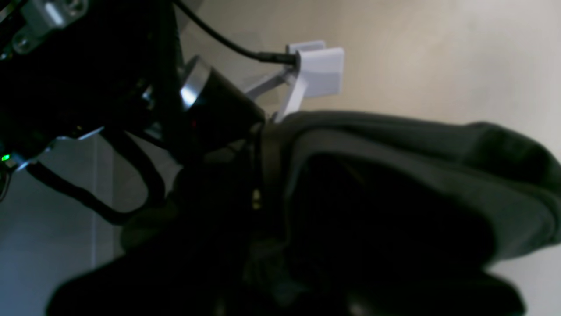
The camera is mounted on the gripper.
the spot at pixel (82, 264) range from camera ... 107.3 cm
